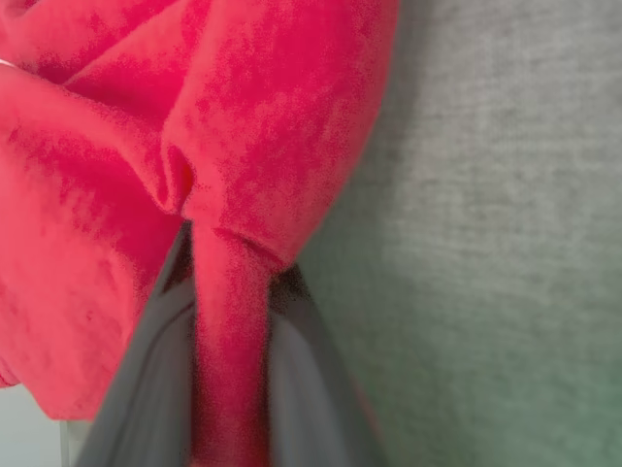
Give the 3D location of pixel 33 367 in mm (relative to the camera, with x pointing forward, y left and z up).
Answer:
(143, 89, -44)

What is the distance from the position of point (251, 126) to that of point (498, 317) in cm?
5.2

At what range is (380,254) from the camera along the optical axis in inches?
3.82

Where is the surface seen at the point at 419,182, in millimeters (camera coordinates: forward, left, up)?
(88, -19, 9)

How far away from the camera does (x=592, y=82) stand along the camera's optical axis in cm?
7.0

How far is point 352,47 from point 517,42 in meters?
0.024

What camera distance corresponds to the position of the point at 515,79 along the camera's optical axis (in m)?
0.075

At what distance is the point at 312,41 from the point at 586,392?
69 millimetres

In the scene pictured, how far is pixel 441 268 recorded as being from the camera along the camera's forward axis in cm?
9.0

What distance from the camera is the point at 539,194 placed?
0.255 feet

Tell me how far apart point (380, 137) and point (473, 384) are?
47 mm

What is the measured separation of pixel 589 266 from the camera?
76mm

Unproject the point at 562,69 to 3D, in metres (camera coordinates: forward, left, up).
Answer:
(0.072, -0.035, 0.023)

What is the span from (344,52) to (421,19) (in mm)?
16

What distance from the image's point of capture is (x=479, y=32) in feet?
0.251

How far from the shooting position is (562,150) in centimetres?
7.4

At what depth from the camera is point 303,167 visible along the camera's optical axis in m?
0.080

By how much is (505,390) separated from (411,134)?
0.047m
